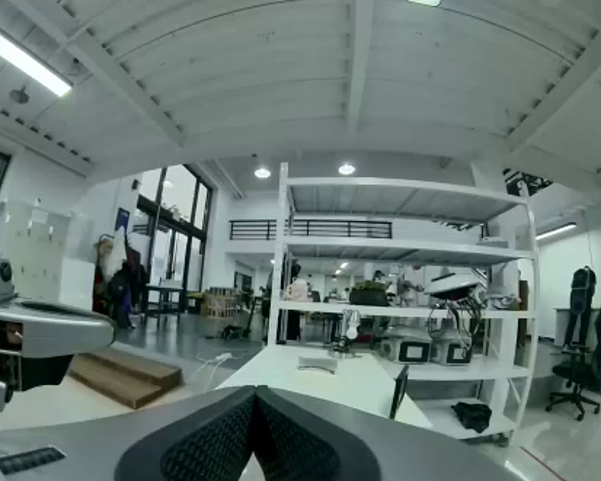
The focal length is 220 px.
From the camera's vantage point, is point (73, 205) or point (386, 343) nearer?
point (386, 343)

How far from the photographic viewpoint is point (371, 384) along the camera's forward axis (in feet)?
2.209

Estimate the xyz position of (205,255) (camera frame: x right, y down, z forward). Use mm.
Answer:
(-2832, 395, 6207)

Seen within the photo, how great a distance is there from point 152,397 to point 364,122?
331.5 cm

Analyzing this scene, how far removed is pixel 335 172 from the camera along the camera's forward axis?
5.298m

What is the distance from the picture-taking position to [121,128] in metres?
2.007

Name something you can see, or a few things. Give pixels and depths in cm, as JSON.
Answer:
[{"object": "table", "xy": [274, 375], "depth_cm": 69.6}, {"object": "case", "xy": [319, 364], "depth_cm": 78.4}]

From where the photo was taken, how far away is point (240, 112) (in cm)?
212.6

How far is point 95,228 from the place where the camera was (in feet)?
8.630

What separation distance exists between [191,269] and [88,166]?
392.8 centimetres

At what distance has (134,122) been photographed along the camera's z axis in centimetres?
198.3

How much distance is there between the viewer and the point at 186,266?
5554 mm

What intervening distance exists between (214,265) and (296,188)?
17.336ft

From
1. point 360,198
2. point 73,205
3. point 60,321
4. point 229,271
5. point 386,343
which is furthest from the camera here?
point 229,271

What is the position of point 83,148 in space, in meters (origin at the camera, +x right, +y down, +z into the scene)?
(-2.928, -1.446, 2.130)

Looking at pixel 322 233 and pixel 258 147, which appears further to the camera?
pixel 322 233

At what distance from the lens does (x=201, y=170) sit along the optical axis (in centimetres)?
591.0

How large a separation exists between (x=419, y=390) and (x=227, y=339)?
2560 millimetres
